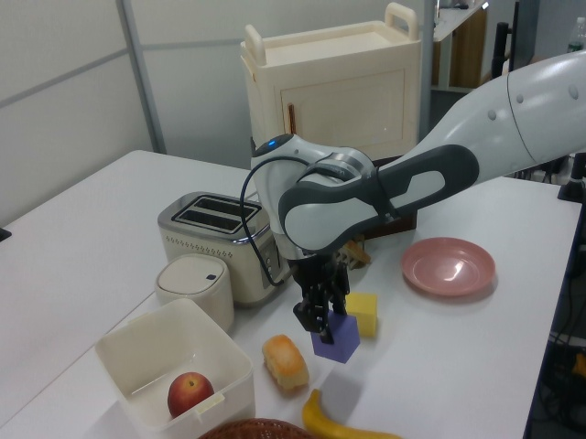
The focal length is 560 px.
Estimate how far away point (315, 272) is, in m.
0.86
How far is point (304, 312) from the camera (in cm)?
86.4
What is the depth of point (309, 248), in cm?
70.8
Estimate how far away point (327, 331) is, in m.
0.91
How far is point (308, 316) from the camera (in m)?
0.86
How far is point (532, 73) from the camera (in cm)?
59.4
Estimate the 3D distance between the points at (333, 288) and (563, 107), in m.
0.46
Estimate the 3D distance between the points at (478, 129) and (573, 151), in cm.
10.5
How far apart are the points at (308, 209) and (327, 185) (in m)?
0.04
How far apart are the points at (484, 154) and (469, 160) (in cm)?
2.0
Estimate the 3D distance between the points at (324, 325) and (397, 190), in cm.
34.1
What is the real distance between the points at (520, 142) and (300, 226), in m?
0.27
